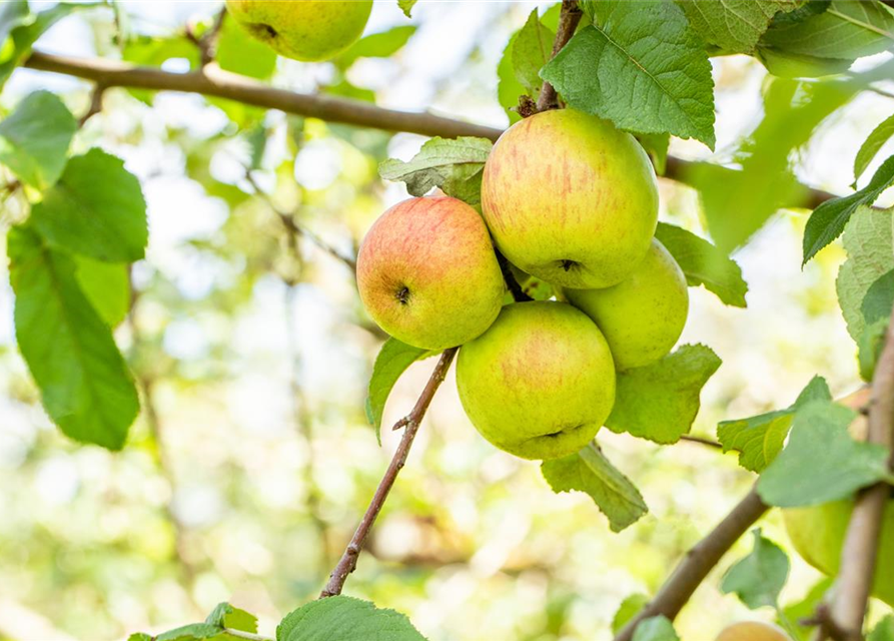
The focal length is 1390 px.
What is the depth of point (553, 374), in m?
0.527
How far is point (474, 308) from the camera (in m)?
0.525
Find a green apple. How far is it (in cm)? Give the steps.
Pixel: (570, 199)
Opposite edges: (508, 129), (632, 269)
Span in pixels = sqrt((632 - 508)**2 + (269 - 129)**2) = 187 px
Actual span ~ 6.9 cm
Distance from the camera = focal length * actual span / span in pixels = 1390 * 6.9 / 187 = 51.3 cm
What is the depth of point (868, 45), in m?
0.519
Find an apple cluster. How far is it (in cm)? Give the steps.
Pixel: (556, 241)
Opposite edges: (481, 431), (595, 118)
Span in pixels = sqrt((595 - 481)**2 + (431 - 118)**2) = 333 px
Actual span ~ 12.7 cm
Distance from the camera = focal length * actual span / span in pixels = 1390 * 12.7 / 333 = 53.0 cm
